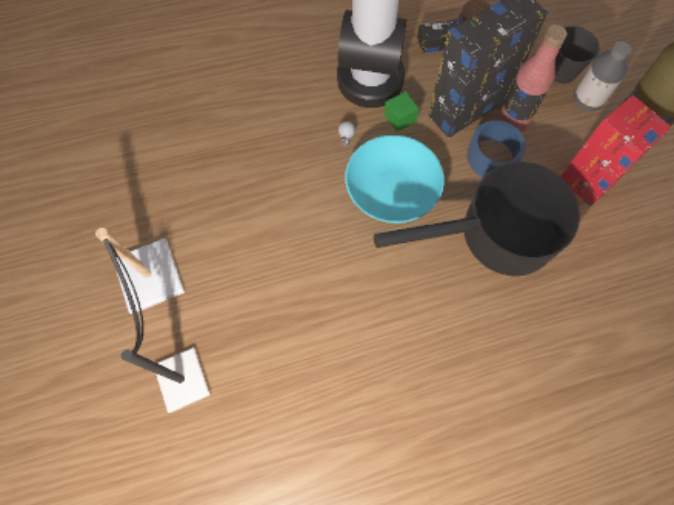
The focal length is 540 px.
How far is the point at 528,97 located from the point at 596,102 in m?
0.18

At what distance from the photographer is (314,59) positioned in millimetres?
1058

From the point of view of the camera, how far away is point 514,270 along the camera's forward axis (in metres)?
0.87

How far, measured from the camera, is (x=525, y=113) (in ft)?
3.06

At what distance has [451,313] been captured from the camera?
878mm

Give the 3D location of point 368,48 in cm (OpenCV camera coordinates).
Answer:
(5.4, -34.5, 89.8)

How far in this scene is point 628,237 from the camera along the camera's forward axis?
91.5 centimetres

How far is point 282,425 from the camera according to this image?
32.53 inches

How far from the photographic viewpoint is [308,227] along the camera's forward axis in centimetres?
93.5

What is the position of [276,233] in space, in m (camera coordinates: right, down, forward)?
(-0.103, -0.034, 0.933)

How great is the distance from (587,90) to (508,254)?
1.310 ft

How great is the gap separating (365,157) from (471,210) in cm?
21.8

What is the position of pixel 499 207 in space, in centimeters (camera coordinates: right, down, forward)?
(28.8, -8.0, 93.6)

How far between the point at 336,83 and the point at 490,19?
336 millimetres

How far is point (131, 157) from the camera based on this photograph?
988 millimetres

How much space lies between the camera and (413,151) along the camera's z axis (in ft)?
3.13
